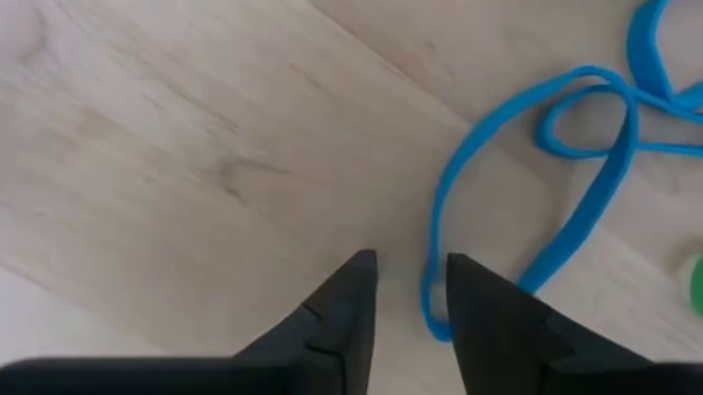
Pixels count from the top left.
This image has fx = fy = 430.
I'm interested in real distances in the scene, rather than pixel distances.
The distance from the point at (298, 113) to the point at (339, 13) is 2.3 cm.
As far as I can tell, the point at (298, 113) is 9.8 cm from the camera.
From where the picture was taken, the point at (101, 169) is about 10.1 cm away.
The depth of the point at (690, 235) is 10.7 cm.
